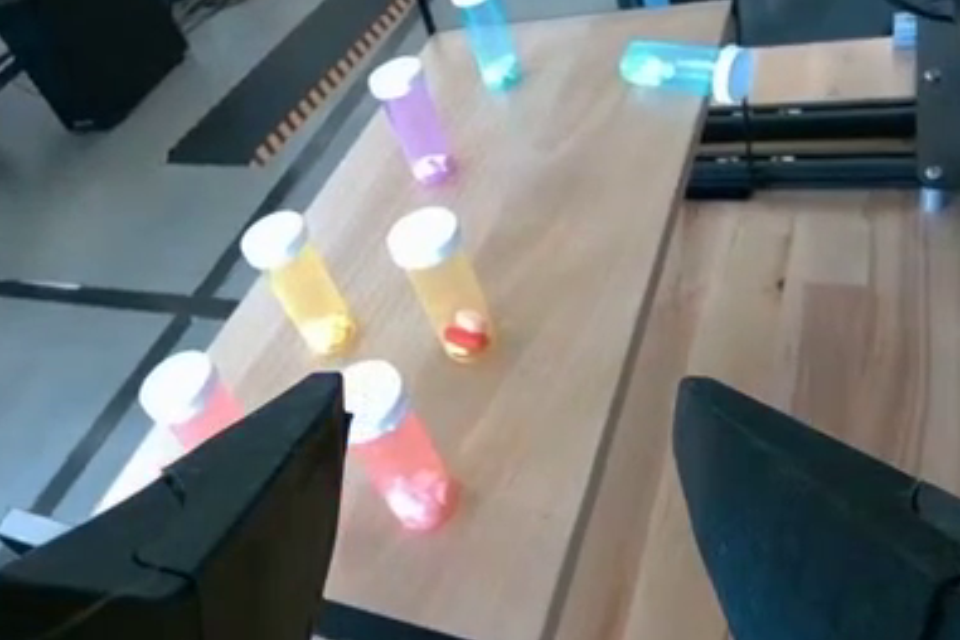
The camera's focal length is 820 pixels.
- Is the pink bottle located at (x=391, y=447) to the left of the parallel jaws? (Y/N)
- Y
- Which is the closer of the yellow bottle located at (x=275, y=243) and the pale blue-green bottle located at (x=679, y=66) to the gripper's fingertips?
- The yellow bottle
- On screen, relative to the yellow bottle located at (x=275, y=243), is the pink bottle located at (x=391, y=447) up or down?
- Down
